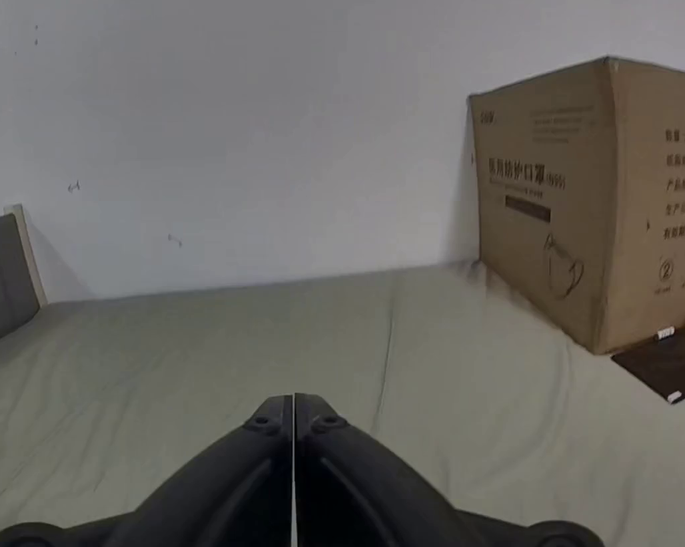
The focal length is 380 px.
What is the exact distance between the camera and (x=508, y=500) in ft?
1.160

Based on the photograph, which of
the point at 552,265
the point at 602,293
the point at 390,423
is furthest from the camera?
the point at 552,265

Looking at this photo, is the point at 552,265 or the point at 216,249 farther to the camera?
the point at 216,249

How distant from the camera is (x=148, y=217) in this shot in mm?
1047

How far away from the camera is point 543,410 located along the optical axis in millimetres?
481

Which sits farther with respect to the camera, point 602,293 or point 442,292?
point 442,292

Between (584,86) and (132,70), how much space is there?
1.152 meters

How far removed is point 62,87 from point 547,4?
63.56 inches

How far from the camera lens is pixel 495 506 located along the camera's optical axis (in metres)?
0.350

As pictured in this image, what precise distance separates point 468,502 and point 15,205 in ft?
4.943

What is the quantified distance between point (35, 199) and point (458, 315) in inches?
53.29

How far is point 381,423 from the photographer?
1.666 feet

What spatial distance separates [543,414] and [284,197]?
85.4 cm

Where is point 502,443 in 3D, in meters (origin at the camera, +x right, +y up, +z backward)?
(0.211, -0.221, -0.439)

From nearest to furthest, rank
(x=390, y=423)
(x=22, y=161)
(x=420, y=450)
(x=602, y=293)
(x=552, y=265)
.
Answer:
(x=420, y=450), (x=390, y=423), (x=602, y=293), (x=552, y=265), (x=22, y=161)

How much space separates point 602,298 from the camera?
56.8cm

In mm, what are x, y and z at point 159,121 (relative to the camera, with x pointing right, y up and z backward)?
(-531, 447, -959)

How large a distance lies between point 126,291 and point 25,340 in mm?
385

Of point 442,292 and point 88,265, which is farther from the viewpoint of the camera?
point 88,265

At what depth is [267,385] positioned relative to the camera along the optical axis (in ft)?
2.012

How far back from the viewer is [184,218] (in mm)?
1058

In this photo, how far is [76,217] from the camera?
1023mm

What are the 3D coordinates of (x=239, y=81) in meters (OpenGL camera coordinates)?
(-0.281, 0.544, -0.947)
